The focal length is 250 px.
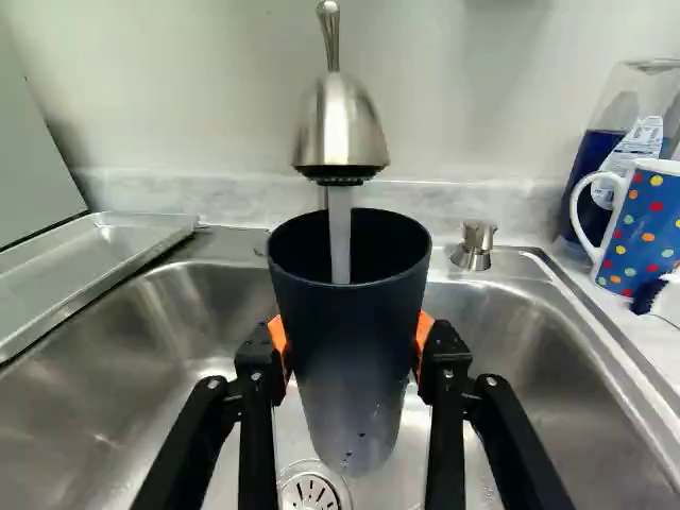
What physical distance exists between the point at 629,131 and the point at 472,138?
174mm

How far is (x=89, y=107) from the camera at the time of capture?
42.5cm

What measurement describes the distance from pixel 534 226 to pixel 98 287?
603 mm

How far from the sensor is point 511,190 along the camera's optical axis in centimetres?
38.8

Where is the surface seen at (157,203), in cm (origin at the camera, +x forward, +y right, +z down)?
(48.0, -36.6, -12.0)

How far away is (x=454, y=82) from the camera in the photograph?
34.5 cm

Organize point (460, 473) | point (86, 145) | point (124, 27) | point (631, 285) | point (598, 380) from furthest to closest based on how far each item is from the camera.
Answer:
point (86, 145), point (124, 27), point (631, 285), point (598, 380), point (460, 473)

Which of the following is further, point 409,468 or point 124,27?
point 124,27

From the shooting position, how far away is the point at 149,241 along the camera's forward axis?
43.4 cm

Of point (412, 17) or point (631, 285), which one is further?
point (412, 17)

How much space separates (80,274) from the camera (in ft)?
1.138

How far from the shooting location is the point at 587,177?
28.7 cm

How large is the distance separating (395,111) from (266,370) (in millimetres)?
391

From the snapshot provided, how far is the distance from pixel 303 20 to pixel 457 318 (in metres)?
0.451

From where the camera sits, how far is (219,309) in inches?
15.96

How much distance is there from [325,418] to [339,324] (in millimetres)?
73

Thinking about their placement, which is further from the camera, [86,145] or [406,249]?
[86,145]

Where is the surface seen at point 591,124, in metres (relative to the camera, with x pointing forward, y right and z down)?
(0.332, 0.326, -0.192)

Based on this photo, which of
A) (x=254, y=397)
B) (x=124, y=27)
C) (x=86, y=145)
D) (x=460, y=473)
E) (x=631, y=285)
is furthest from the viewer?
(x=86, y=145)

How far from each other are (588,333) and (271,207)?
1.523 ft

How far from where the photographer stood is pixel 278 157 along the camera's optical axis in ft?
1.417

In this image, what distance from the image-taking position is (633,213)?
10.21 inches

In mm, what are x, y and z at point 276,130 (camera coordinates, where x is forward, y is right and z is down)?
(409, -118, -220)
